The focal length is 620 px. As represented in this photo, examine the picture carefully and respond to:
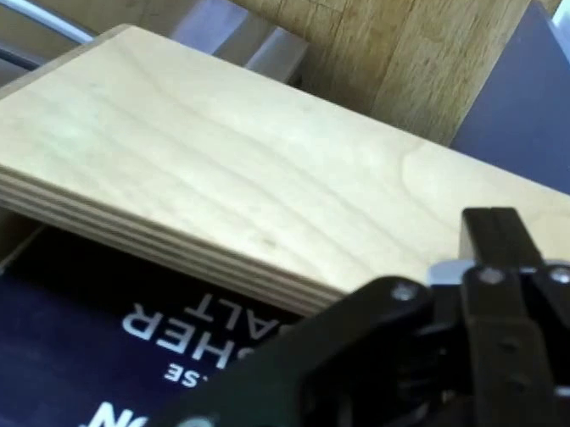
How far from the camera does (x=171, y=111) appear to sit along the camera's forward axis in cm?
19.7

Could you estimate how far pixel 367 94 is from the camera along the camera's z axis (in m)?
1.471

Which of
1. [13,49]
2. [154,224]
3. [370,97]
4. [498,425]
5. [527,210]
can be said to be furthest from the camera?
[370,97]

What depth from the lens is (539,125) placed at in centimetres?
84.6

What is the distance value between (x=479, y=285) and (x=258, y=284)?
5.7cm

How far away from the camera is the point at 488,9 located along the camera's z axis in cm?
131.0

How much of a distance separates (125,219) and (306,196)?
0.165 ft

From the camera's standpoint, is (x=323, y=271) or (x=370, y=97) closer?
(x=323, y=271)

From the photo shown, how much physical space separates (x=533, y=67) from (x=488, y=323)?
0.998m

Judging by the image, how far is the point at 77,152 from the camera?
0.548ft

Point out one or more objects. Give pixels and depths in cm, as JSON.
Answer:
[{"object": "dark salt box", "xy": [40, 371], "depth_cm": 15.8}]

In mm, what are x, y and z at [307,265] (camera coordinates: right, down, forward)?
(6, 13, 154)

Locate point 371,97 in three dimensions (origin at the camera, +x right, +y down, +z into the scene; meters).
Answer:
(0.207, -0.281, 1.475)

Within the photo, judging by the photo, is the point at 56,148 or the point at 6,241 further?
the point at 6,241

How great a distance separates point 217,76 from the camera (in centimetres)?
22.6

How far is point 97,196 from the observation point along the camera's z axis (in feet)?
0.508

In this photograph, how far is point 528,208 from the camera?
20.5 centimetres

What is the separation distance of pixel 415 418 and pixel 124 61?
0.497 feet
